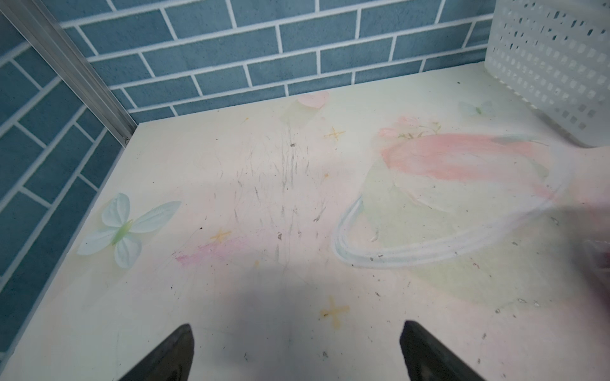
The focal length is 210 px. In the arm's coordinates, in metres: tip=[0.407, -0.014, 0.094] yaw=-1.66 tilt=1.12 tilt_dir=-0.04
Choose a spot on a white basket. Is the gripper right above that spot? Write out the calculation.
White basket: at (547, 54)
Where the gripper would land: (306, 354)
Gap right in the picture ≈ 0.283 m
Gap up in the picture ≈ 0.253 m
Picture right, in the arm's axes = (cos(yaw), sin(yaw)) = (cos(-1.66), sin(-1.66)) = (-0.089, -0.996)
Picture up, in the arm's axes = (-sin(yaw), cos(yaw)) = (0.996, -0.089)
Move = gap right × picture right + gap up × picture up = 0.283 × (-0.089, -0.996) + 0.253 × (0.996, -0.089) = (0.227, -0.304) m
New position = tip + move = (0.407, -0.014) + (0.227, -0.304) = (0.634, -0.318) m
Distance to move = √(0.227² + (-0.304)²) = 0.379 m
Lined up (within 0.02 m)? 0.379 ≥ 0.02, so no
